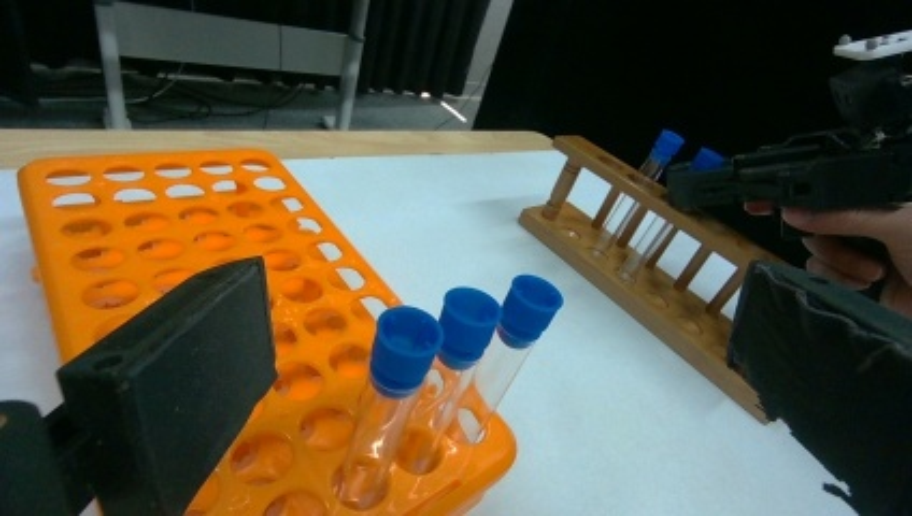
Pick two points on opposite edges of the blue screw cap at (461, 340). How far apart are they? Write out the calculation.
True size: about 2.3 cm
Edges: (452, 368), (478, 291)
Size in the image = sqrt((478 - 452)^2 + (368 - 291)^2) = 81 px
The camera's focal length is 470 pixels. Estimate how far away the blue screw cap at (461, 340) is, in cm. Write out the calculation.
Depth = focal length * true size / size in the image = 470 * 2.3 / 81 = 13.3 cm
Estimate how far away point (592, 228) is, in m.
0.424
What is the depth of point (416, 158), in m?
0.472
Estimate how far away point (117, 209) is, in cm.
21.7
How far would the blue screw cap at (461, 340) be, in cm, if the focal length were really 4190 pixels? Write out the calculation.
Depth = focal length * true size / size in the image = 4190 * 2.3 / 81 = 119.0 cm
